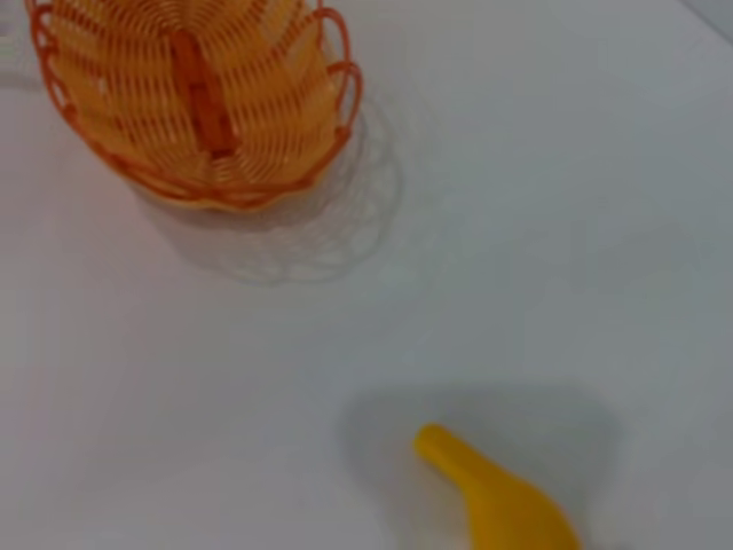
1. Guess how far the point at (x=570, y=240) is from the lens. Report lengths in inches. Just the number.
12.5
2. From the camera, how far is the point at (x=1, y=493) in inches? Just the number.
9.2
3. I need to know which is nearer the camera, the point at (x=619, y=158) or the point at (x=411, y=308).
point at (x=411, y=308)
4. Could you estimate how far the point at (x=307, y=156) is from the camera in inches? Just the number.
12.1
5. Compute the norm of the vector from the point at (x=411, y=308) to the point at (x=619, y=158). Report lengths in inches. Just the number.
5.5
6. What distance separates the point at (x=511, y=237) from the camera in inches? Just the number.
12.4
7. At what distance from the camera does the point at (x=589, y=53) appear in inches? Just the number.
15.1
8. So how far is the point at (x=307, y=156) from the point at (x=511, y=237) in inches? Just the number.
3.9
